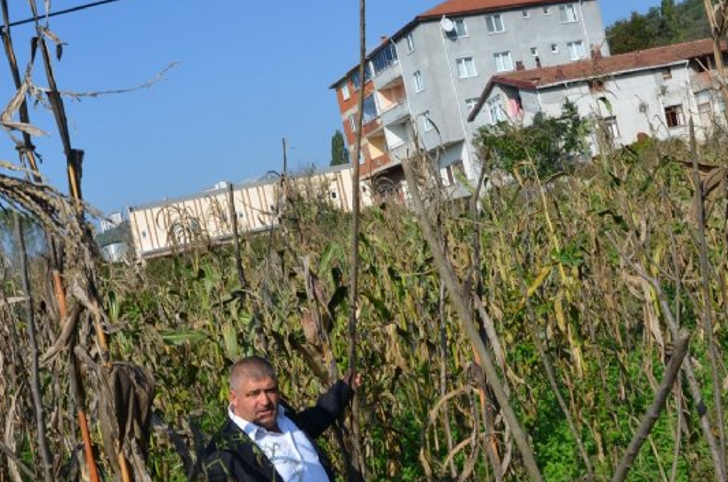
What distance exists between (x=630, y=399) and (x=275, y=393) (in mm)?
2970

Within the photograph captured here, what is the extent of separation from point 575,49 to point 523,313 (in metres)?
58.1

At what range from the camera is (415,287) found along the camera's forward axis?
7.08 meters

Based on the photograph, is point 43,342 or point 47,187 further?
point 43,342

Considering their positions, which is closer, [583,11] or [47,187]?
[47,187]

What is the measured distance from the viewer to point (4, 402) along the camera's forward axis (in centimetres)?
704

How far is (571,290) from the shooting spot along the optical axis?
7.33m

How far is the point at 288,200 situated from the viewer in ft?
18.0

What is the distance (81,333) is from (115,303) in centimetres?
310

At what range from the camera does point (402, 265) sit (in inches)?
332

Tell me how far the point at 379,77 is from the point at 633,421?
5710cm

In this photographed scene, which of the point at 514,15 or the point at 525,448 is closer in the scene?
the point at 525,448

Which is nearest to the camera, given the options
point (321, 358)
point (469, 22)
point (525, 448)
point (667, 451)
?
point (525, 448)

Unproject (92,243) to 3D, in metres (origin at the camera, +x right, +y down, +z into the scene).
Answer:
(-0.56, 0.01, 2.22)

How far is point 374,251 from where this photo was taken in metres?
8.35

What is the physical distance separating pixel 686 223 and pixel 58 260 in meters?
5.31

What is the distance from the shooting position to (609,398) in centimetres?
681

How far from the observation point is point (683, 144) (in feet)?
25.4

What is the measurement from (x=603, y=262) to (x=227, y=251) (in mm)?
2718

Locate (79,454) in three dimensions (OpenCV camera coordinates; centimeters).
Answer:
(-73, 55, 279)

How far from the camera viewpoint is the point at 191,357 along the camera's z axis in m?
7.05

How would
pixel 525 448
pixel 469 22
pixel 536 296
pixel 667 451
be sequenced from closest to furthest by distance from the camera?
pixel 525 448
pixel 667 451
pixel 536 296
pixel 469 22

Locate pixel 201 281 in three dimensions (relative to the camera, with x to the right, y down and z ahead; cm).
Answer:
(-99, 25, 662)
